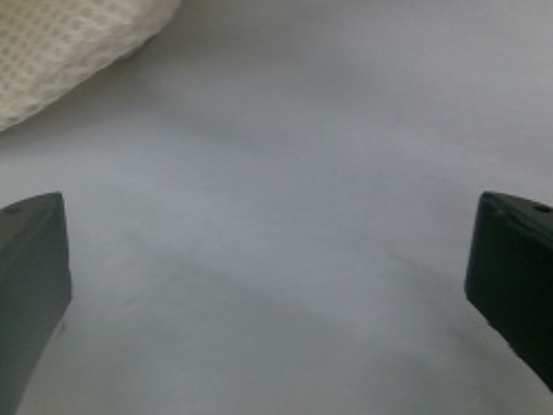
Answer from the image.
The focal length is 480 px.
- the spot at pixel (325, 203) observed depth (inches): 5.2
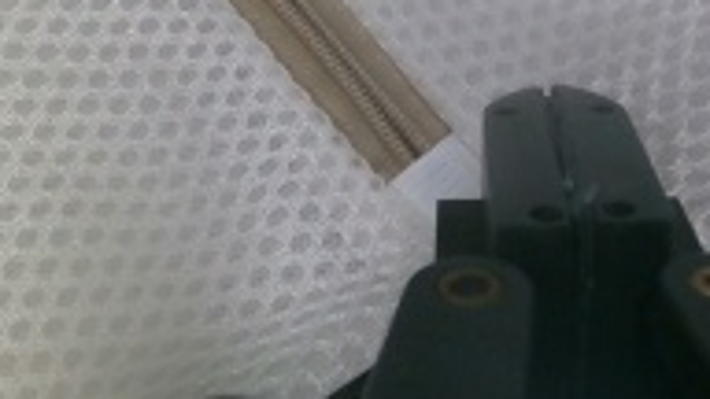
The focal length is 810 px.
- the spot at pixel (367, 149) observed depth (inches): 4.0
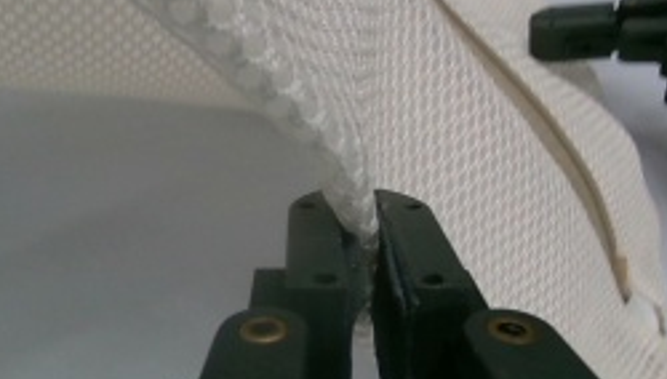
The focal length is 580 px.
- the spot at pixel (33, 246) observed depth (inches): 6.3
